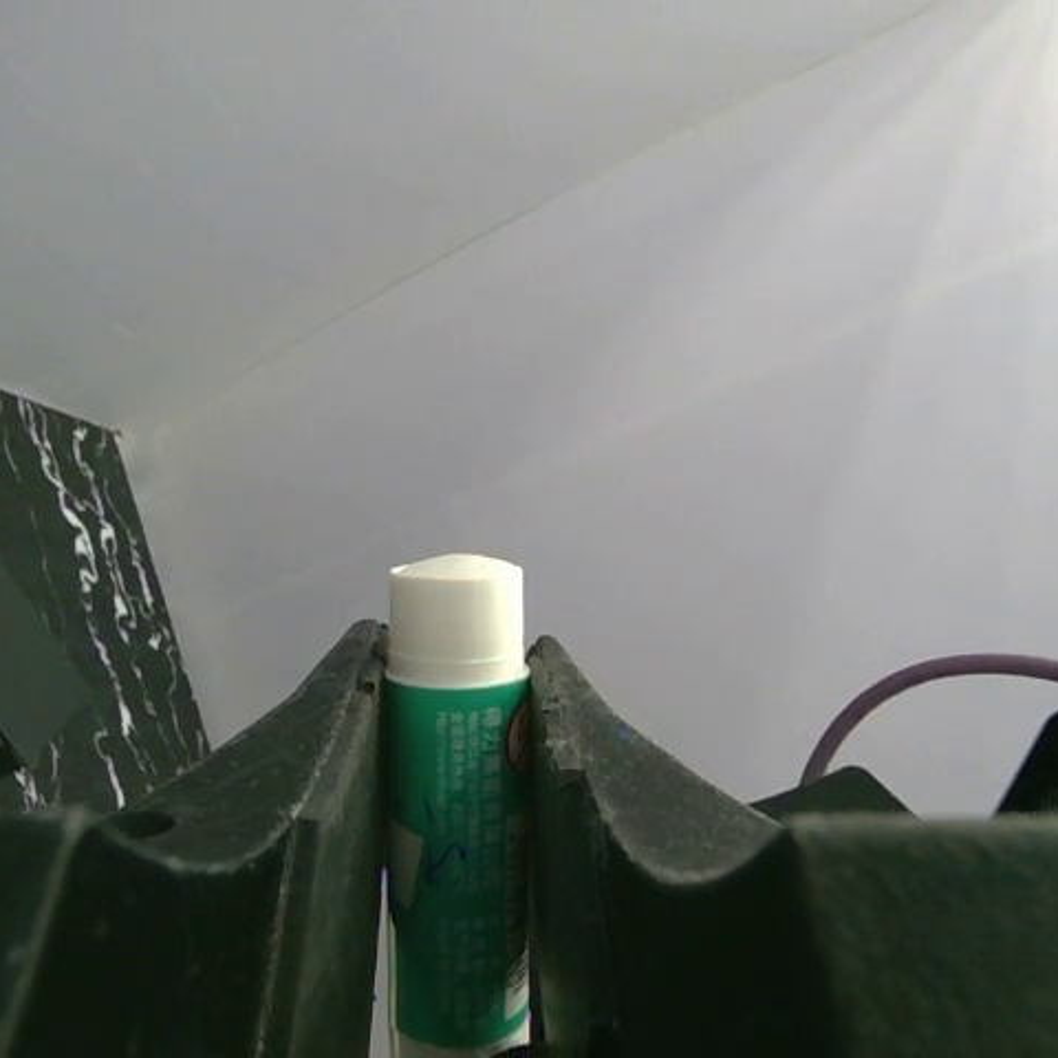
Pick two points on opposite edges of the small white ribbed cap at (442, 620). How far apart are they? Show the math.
Physical span ≈ 1.7 cm
Endpoints: (389, 620), (523, 620)
Span in the image = 523 - 389 = 134 px
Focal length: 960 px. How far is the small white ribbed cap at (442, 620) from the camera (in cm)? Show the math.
Distance = focal length × physical span / span in the image = 960 × 1.7 / 134 = 12.2 cm
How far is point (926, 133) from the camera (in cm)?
78.1
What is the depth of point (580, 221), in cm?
87.6
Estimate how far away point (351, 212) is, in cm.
80.9
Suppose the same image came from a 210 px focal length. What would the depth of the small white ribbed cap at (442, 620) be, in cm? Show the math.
Distance = focal length × physical span / span in the image = 210 × 1.7 / 134 = 2.7 cm
